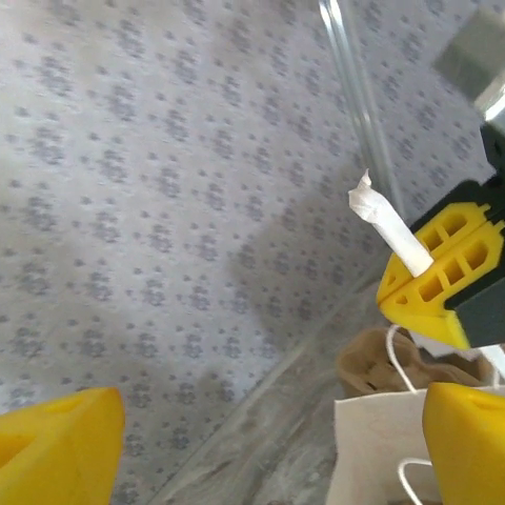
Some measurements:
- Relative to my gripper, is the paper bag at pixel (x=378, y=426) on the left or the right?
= right
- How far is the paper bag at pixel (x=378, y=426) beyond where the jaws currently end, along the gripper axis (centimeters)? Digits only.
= 23.1
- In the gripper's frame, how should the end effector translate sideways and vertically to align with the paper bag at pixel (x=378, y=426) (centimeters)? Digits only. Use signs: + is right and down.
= [11.0, 26.4]
